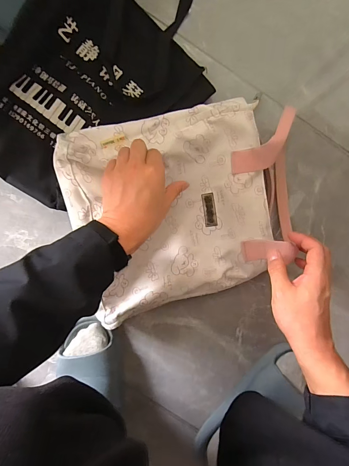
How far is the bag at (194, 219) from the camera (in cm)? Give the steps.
Edges: (54, 170), (294, 119)
Physical span ≈ 39.5 cm
Span in the image = √((294 − 54)² + (170 − 119)²) = 245 px
Focal length ≈ 290 px
Distance = focal length × physical span ÷ span in the image = 290 × 39.5 ÷ 245 = 46.8 cm
